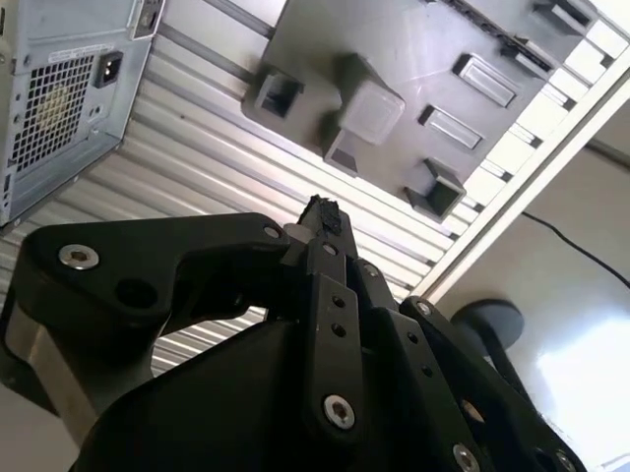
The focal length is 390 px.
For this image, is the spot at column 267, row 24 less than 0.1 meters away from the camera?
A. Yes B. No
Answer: B
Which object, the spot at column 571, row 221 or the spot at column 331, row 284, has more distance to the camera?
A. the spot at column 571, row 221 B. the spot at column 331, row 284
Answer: A
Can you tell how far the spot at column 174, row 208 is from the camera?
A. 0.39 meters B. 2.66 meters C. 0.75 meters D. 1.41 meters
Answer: A
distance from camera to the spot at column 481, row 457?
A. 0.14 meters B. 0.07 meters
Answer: B
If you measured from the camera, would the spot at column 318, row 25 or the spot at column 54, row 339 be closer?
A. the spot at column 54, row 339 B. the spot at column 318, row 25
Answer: A
